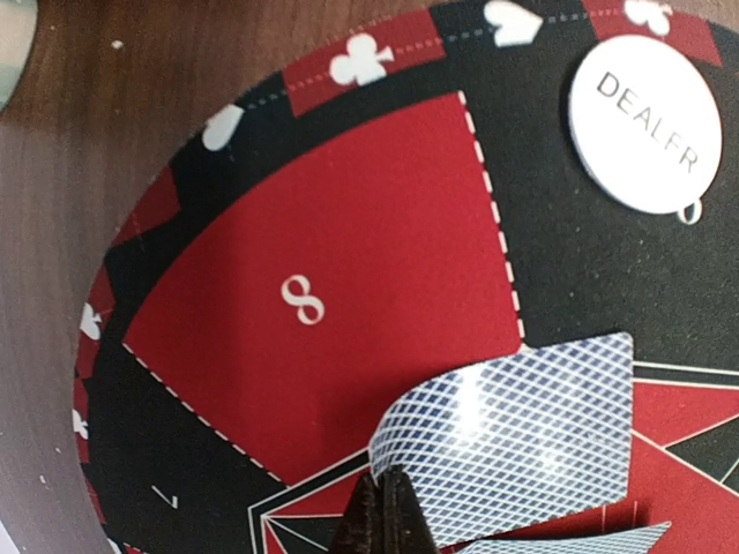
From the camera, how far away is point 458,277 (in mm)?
96

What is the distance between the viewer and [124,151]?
4.15 inches

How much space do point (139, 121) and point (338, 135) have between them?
0.07m

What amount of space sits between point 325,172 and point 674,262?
0.10 metres

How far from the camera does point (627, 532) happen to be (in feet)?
0.31

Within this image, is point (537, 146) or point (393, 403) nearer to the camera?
point (537, 146)

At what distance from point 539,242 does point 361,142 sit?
51 mm

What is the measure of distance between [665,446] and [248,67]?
174mm

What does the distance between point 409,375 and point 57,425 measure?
0.605 ft

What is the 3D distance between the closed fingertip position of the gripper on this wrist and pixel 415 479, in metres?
0.01

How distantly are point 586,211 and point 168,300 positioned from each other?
12.4 cm

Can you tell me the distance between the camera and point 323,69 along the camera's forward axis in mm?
89

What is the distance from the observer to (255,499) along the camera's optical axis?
123mm

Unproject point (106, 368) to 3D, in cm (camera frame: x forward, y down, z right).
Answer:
(12.3, 3.1, -10.6)

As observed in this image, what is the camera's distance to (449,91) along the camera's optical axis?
86 millimetres

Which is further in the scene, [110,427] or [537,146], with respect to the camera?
[110,427]

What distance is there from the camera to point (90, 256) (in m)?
0.12

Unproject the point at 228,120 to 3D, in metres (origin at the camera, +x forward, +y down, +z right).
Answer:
(0.096, -0.047, -0.043)

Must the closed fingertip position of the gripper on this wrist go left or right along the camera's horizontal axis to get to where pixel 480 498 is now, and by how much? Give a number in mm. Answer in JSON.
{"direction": "right", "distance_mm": 29}

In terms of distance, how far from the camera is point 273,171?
9.7 centimetres

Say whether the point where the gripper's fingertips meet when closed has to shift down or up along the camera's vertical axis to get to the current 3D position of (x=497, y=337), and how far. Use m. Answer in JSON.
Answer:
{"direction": "up", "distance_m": 0.039}

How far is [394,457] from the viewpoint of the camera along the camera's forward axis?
0.323 ft

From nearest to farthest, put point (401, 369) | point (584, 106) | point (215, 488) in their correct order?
point (584, 106)
point (401, 369)
point (215, 488)

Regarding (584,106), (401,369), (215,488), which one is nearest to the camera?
(584,106)

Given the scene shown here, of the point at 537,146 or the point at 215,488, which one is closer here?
the point at 537,146

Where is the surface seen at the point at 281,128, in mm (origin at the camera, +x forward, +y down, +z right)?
(94, -42, -26)

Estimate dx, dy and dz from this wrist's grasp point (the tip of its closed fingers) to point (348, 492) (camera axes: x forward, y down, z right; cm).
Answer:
(2.2, 1.5, -1.2)
